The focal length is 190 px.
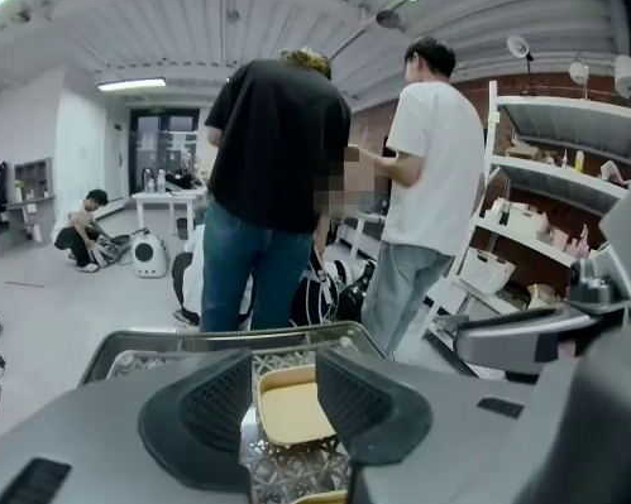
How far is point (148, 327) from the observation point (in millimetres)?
923

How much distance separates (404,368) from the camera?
6.8 centimetres

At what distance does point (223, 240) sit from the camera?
505mm

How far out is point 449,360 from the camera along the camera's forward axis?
1246mm

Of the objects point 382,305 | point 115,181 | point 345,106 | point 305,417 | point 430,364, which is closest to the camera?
point 305,417

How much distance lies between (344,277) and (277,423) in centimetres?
131.1

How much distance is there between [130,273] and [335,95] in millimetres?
2142

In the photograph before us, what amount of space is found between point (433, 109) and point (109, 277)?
2513 mm

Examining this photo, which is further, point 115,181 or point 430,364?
point 115,181

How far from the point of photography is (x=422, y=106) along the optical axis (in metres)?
0.499

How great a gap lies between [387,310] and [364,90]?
3840mm

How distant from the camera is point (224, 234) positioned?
1.640 ft

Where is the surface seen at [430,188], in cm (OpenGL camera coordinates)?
(38.3, 20.6, -58.3)

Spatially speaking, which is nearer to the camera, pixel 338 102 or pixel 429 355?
pixel 338 102

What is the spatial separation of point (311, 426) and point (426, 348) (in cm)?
150.7

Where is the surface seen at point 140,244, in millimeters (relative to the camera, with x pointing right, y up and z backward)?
(-1499, 78, -1242)

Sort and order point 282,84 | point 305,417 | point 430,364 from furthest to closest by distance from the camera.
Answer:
point 430,364
point 282,84
point 305,417

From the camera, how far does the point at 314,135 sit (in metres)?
0.479

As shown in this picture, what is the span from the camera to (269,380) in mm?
263

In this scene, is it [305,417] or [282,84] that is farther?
[282,84]

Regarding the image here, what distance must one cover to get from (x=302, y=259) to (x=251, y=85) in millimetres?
551

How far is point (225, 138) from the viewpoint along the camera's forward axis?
0.423 m

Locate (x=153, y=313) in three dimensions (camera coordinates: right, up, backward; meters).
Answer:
(-1.159, -0.455, -1.042)
